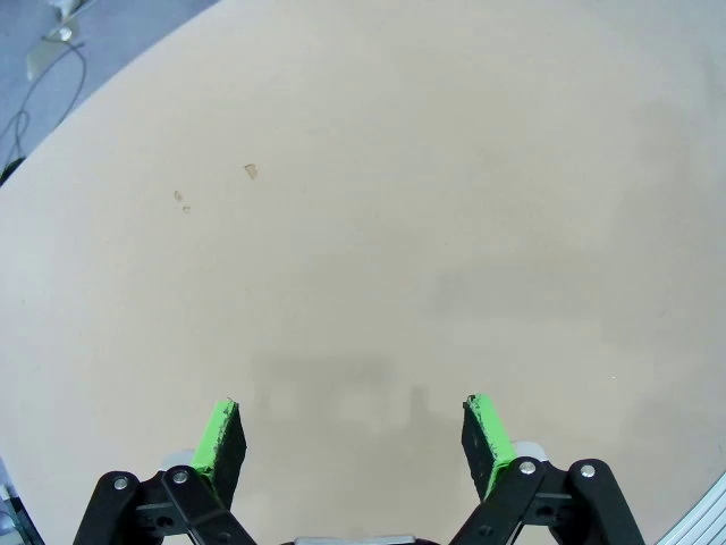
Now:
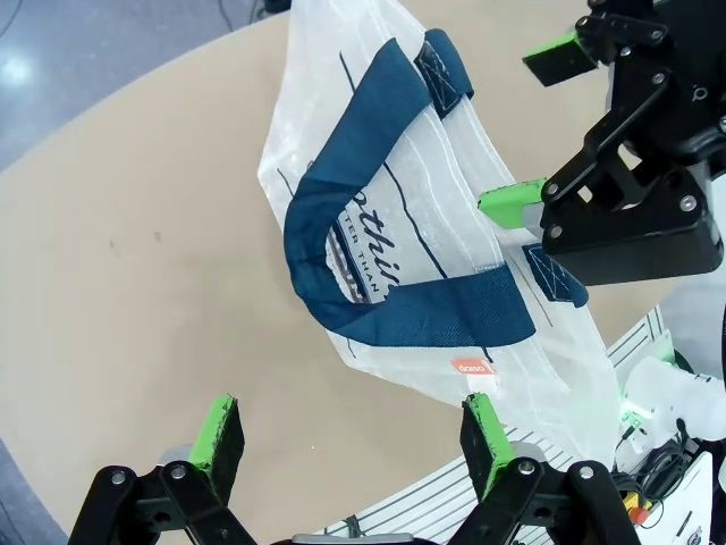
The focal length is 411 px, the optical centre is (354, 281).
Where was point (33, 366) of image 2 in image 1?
[62, 400]
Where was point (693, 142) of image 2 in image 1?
moved
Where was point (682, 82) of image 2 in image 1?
moved
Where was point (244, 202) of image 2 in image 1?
[384, 106]
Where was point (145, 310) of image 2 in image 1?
[235, 289]
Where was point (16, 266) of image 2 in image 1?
[45, 254]
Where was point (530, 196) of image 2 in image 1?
moved
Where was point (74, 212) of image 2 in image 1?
[125, 165]
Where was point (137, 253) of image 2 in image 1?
[220, 202]
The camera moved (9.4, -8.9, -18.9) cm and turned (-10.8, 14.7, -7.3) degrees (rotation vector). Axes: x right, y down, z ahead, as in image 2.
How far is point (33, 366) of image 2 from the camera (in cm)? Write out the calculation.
Same point in image 1: (62, 400)
Lens distortion: too large to triangulate
Depth by eye: about 39.8 cm
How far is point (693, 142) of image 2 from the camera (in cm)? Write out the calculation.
Same point in image 1: it moved, so can't triangulate
Depth by eye: about 8.9 cm
